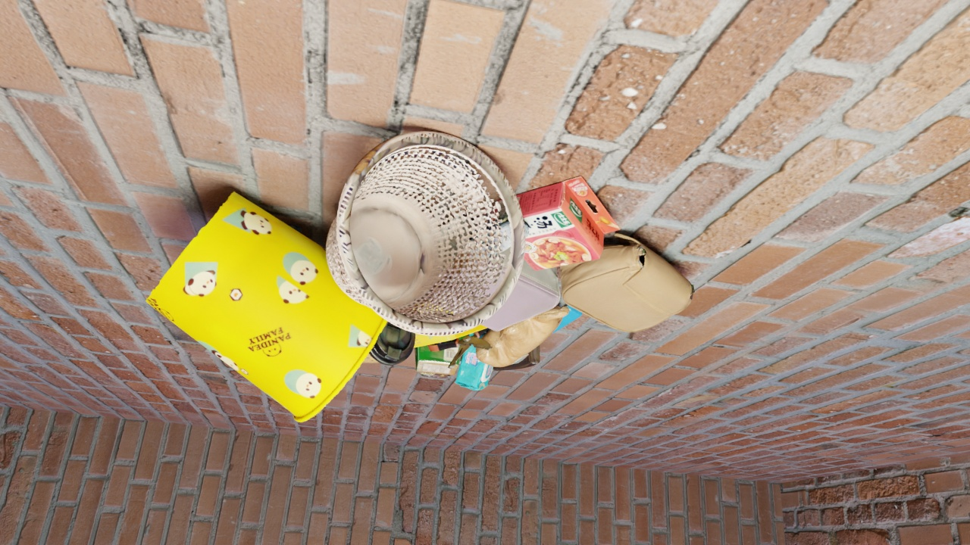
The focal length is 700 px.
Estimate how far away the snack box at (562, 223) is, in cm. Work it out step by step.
Opposite edges: (524, 249), (619, 228)
True size ≈ 12.7 cm
Size in the image = √((619 − 524)² + (249 − 228)²) = 97 px
Distance from the camera = focal length × true size / size in the image = 700 × 12.7 / 97 = 91.6 cm
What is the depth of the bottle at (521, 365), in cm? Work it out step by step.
Opposite edges: (466, 352), (540, 349)
True size ≈ 15.2 cm
Size in the image = √((540 − 466)² + (352 − 349)²) = 74 px
Distance from the camera = focal length × true size / size in the image = 700 × 15.2 / 74 = 143.8 cm
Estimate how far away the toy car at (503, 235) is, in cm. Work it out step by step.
Opposite edges: (486, 237), (525, 237)
True size ≈ 5.0 cm
Size in the image = 525 − 486 = 39 px
Distance from the camera = focal length × true size / size in the image = 700 × 5.0 / 39 = 89.7 cm
